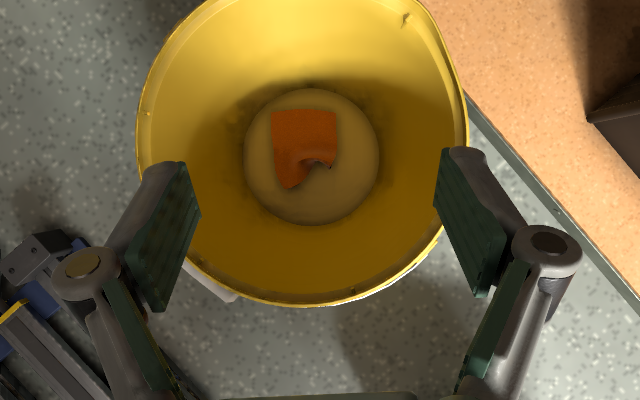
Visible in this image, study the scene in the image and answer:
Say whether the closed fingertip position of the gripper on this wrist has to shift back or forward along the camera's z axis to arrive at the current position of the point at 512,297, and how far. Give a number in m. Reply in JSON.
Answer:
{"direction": "back", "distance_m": 0.053}

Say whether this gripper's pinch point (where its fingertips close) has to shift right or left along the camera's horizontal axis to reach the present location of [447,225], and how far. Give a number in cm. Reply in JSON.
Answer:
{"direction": "right", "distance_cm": 4.3}

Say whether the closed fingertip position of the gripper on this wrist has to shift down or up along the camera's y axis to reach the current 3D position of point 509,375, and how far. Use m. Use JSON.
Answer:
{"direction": "down", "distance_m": 0.037}

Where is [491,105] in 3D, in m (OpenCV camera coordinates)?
(0.217, -0.119, 0.499)

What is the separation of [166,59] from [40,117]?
1.257 ft

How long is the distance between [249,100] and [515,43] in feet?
1.135

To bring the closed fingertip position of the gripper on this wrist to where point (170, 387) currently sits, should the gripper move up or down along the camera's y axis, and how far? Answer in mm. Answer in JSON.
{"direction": "down", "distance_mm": 41}

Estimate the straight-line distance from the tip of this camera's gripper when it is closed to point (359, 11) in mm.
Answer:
274

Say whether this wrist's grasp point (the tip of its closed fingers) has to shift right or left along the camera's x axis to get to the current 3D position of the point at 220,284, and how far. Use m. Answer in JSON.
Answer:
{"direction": "left", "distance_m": 0.082}

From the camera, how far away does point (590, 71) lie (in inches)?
19.54

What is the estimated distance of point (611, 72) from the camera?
0.496m

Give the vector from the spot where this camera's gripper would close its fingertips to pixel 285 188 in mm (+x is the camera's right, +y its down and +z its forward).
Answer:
(-49, -13, 445)

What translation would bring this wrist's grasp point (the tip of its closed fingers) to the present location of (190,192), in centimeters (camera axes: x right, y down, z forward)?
(-4.3, 0.1, -0.1)

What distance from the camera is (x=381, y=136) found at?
1.828ft

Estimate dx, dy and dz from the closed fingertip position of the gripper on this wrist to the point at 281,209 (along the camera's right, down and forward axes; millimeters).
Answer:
(-56, 18, 453)

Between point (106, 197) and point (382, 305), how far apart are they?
0.447 m

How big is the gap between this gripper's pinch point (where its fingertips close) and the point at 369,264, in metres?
0.250

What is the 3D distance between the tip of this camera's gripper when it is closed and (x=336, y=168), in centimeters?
45.2

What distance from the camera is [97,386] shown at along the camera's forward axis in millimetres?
584

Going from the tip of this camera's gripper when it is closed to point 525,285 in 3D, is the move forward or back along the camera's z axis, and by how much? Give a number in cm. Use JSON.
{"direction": "back", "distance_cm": 5.1}
